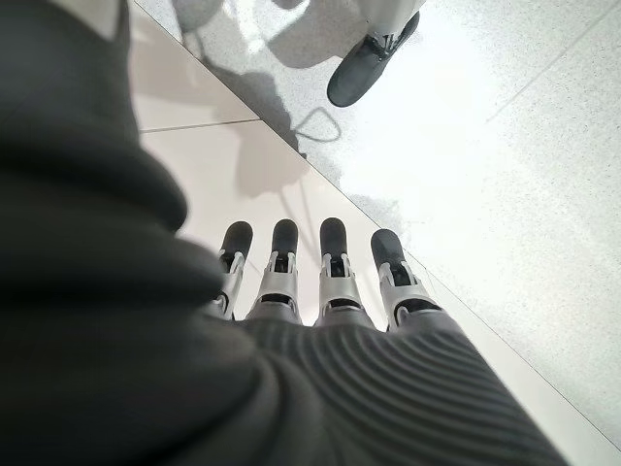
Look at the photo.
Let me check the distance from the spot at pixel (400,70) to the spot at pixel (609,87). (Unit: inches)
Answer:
13.5 in
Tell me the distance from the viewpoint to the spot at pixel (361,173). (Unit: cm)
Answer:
57.3 cm
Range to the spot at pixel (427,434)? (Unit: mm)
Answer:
52 mm
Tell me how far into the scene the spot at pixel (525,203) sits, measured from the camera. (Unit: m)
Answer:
0.542 m
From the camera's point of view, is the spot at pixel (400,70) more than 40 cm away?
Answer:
yes
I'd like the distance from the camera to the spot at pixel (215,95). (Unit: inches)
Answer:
16.3 in
